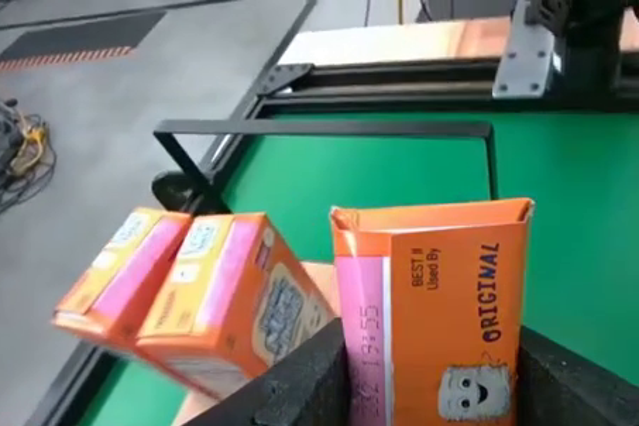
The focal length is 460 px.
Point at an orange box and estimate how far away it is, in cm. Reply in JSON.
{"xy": [428, 258], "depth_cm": 8.1}
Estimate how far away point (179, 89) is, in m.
2.520
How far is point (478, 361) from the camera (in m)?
0.085
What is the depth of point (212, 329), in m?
0.188
